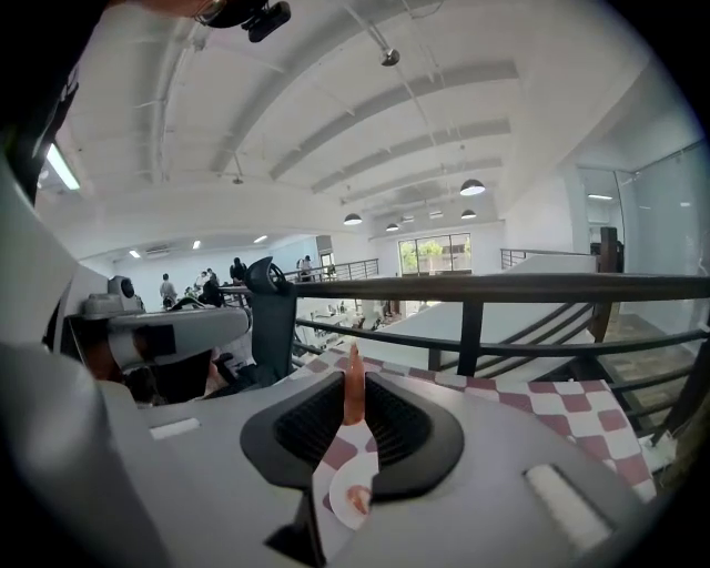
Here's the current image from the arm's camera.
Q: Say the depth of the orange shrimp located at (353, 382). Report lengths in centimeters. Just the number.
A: 10.1
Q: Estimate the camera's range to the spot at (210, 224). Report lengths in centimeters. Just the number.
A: 296.3
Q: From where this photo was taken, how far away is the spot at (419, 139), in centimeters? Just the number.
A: 277.8
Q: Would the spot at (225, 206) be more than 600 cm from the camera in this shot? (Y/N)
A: N.
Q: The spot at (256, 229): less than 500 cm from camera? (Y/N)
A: Y.
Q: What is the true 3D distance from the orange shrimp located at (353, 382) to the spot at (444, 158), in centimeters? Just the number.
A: 504.4
